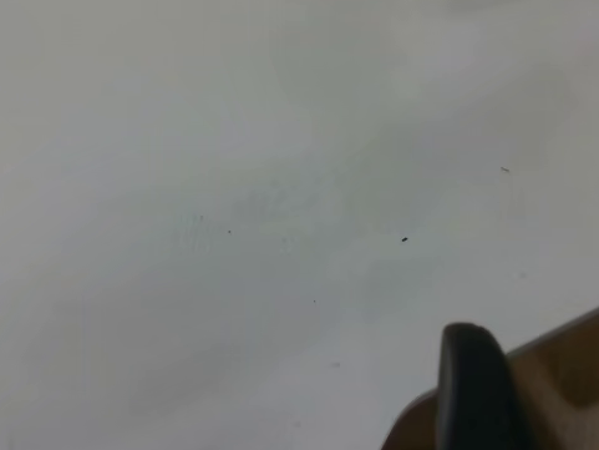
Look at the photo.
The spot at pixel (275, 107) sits four hundred forty-three millimetres from the camera.
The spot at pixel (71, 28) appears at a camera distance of four hundred sixty-seven millimetres.
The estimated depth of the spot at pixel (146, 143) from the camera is four hundred twenty-eight millimetres.
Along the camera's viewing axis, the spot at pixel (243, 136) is four hundred thirty-two millimetres out.
